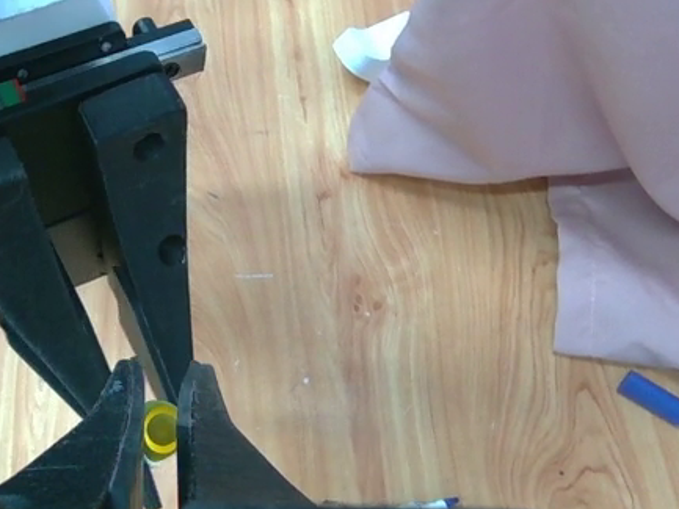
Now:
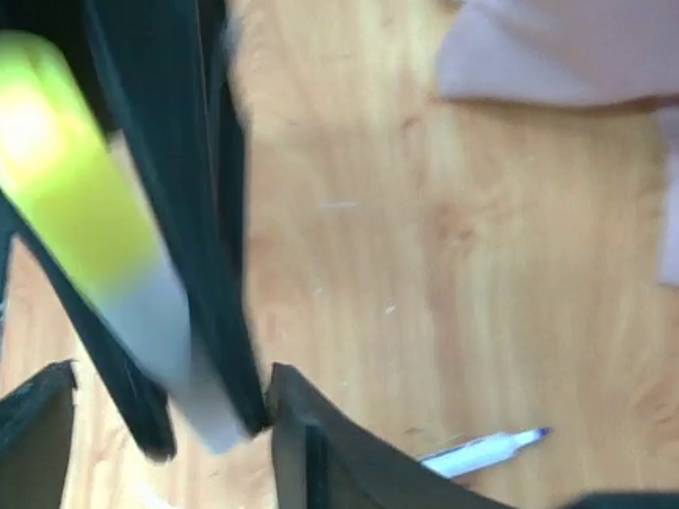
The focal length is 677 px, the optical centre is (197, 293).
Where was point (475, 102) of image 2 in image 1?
[385, 177]
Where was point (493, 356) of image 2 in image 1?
[404, 426]
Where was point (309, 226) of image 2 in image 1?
[228, 297]
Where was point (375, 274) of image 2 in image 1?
[291, 345]
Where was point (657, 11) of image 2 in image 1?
[535, 103]
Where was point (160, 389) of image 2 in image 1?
moved
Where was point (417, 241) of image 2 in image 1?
[332, 312]
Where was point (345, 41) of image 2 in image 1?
[263, 117]
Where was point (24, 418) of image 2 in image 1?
on the gripper
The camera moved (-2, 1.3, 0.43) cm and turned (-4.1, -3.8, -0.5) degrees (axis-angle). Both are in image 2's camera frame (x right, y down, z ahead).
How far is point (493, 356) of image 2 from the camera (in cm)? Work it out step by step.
In image 1: (404, 426)
Lens distortion: small
Corrected for the turn = (404, 426) rotated by (4.1, 3.8, 0.5) degrees = (450, 381)
Shift in x = 450 - 493 = -43 px
Pixels from centre = 450 - 197 = 253 px
Depth = (focal length · move right - pixels from centre · move ahead) / shift = (677 · (-2) - 253 · 0.43) / (-43) = (-1354 - 108.79) / (-43) = -1462.79 / (-43) = 34.0 cm
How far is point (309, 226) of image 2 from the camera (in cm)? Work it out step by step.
In image 1: (228, 297)
Lens distortion: small
Corrected for the turn = (228, 297) rotated by (4.1, 3.8, 0.5) degrees = (274, 249)
Shift in x = 274 - 309 = -35 px
Pixels from centre = 274 - 197 = 77 px
Depth = (focal length · move right - pixels from centre · move ahead) / shift = (677 · (-2) - 77 · 0.43) / (-35) = (-1354 - 33.11) / (-35) = -1387.11 / (-35) = 39.6 cm
